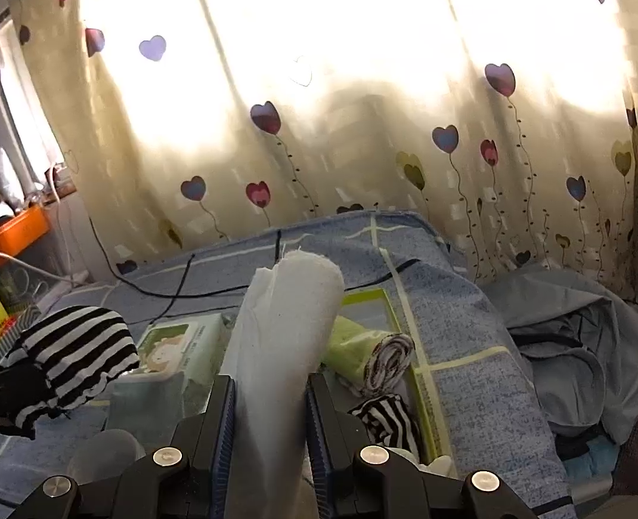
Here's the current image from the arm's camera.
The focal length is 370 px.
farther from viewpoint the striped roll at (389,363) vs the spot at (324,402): The striped roll at (389,363).
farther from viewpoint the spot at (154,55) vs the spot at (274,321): The spot at (154,55).
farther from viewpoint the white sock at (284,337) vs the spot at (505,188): The spot at (505,188).
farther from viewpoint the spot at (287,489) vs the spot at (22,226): The spot at (22,226).
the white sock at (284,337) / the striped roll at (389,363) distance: 7.0 inches.
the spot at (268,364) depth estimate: 4.3 inches.
